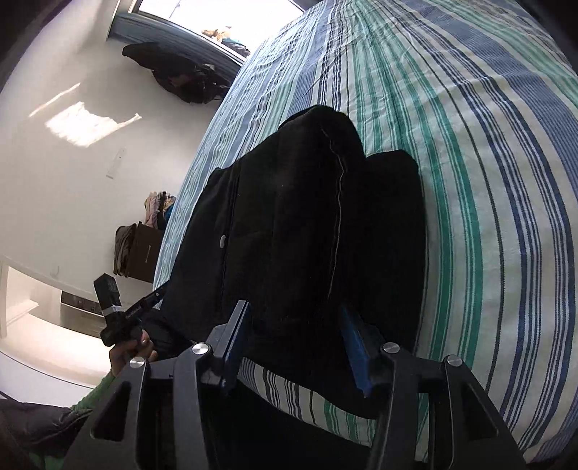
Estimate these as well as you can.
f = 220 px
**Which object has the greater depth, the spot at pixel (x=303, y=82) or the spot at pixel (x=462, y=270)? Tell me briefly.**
It would be the spot at pixel (x=303, y=82).

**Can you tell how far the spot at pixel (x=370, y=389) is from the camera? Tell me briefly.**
Approximately 0.060 m.

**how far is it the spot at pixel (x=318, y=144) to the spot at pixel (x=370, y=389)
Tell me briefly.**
That's roughly 0.120 m.

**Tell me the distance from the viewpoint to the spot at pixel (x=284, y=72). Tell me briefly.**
Approximately 0.428 m.

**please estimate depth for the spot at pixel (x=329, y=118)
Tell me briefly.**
It's about 0.118 m away.

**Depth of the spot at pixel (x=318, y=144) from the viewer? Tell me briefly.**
Roughly 0.115 m.

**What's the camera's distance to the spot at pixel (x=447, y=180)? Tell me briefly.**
Somewhere near 0.119 m.

